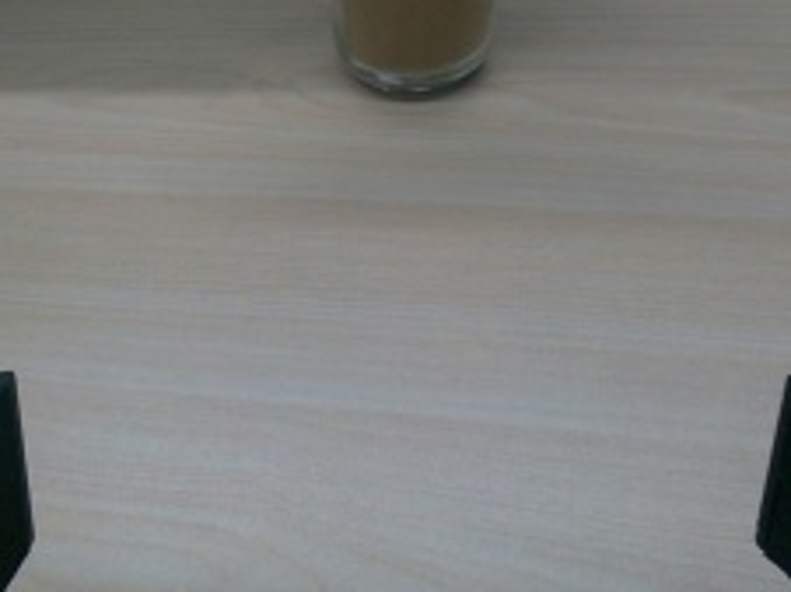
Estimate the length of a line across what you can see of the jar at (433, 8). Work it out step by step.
Real span ≈ 5.1 cm
Endpoints: (334, 8), (491, 8)
Span in pixels = 491 − 334 = 157 px
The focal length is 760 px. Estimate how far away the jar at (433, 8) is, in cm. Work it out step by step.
Distance from the camera = focal length × real span / span in pixels = 760 × 5.1 / 157 = 24.7 cm
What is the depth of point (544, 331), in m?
0.188
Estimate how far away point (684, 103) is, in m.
0.245
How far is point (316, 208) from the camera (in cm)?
22.7
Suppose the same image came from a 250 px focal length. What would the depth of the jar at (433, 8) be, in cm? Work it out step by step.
Distance from the camera = focal length × real span / span in pixels = 250 × 5.1 / 157 = 8.1 cm
